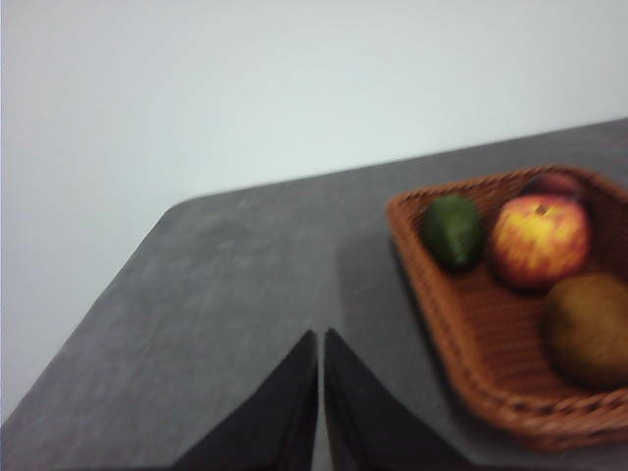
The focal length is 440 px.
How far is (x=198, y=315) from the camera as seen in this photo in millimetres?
437

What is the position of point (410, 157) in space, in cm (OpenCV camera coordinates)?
(14.8, -13.1, 74.0)

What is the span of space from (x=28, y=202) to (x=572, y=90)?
900 mm

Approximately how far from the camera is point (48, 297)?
825mm

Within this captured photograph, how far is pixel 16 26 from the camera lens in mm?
628

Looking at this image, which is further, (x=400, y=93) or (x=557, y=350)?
(x=400, y=93)

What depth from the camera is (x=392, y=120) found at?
0.711 metres

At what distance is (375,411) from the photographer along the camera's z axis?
3.17 inches

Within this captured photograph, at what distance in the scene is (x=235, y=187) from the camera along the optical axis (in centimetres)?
75.0

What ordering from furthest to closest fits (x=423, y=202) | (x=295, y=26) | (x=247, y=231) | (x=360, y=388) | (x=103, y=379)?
(x=295, y=26) > (x=247, y=231) > (x=423, y=202) > (x=103, y=379) > (x=360, y=388)

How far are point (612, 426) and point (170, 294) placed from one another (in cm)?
41.0

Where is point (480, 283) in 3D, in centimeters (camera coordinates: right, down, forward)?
(13.5, 4.0, 37.9)

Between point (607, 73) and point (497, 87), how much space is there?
175 millimetres

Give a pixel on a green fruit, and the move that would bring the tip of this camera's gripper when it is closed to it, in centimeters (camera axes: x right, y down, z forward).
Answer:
[452, 231], offset (11.1, -3.4, 25.6)

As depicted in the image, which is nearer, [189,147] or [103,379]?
[103,379]

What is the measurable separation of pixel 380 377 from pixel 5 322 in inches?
32.49

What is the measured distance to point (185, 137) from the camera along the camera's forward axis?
0.711m

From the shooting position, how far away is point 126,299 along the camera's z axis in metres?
0.492
